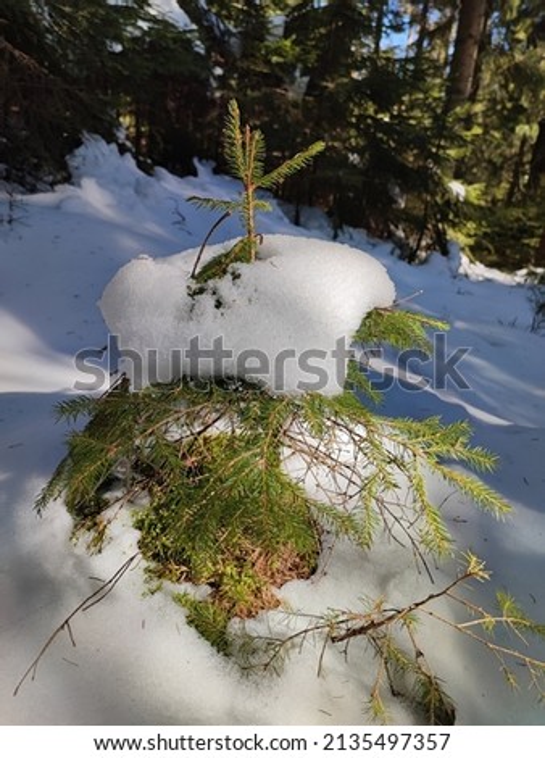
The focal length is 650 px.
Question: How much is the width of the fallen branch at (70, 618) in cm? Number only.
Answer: 0.9

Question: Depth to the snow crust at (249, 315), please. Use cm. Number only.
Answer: 79.0

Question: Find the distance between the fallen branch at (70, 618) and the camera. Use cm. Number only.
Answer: 81.7

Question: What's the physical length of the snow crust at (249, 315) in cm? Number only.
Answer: 34.7

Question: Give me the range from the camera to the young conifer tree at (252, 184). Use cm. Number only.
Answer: 81.5

